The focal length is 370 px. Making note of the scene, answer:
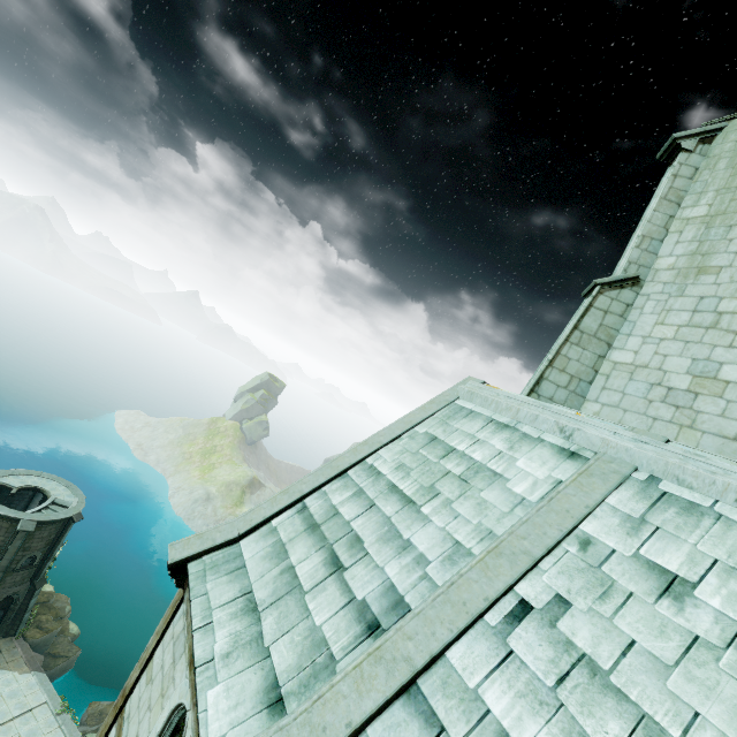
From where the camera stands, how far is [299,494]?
24.6 feet

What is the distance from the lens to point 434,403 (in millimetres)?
9016

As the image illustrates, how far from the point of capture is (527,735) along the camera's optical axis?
3.41 meters

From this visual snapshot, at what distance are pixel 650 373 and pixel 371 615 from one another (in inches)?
291

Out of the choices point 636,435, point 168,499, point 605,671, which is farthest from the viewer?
point 168,499

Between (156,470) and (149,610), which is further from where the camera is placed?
(156,470)

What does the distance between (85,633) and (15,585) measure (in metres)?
23.6

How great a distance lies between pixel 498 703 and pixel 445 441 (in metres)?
4.37

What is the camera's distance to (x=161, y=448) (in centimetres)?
7869

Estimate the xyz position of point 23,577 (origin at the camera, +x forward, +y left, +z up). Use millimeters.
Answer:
(26969, 25241, -15296)

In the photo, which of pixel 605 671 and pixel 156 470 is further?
pixel 156 470

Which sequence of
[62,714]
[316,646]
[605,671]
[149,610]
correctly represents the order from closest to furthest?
[605,671], [316,646], [62,714], [149,610]

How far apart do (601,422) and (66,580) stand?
64.8 metres

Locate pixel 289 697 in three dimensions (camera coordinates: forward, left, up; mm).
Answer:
(4348, 931, -3879)

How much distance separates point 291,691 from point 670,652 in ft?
13.4

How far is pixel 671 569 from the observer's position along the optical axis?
4207mm

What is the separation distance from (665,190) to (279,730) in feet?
42.2

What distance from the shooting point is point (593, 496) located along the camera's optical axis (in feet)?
17.5

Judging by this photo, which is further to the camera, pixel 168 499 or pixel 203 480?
pixel 203 480

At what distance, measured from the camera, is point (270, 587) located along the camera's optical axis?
5.82m

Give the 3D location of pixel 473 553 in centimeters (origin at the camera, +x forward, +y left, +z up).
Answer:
(519, -148, -260)

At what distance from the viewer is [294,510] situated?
7277mm

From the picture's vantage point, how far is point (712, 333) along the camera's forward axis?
24.1 feet
